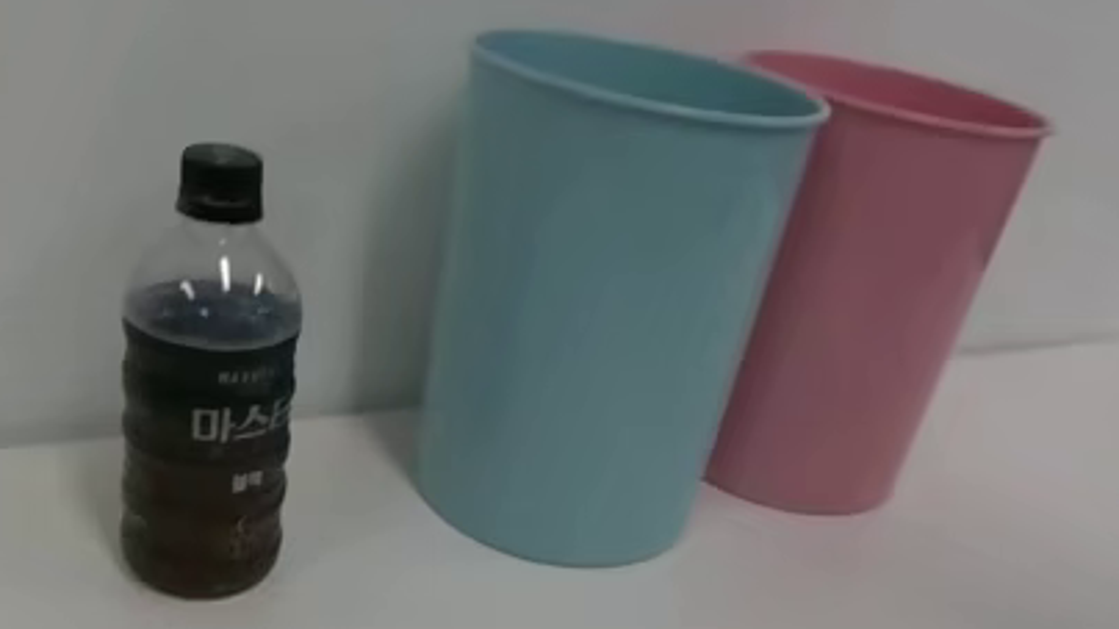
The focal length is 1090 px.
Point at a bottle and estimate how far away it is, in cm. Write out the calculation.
Location: (206, 375)
Endpoints: (207, 600), (214, 145)
Apparent size = √((214 - 207)² + (600 - 145)²) = 455 px
Actual size ≈ 18.6 cm
Distance from the camera = focal length × actual size / apparent size = 1090 × 18.6 / 455 = 44.6 cm
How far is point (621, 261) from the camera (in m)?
0.450
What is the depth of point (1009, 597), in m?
0.556
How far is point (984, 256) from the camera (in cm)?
55.8
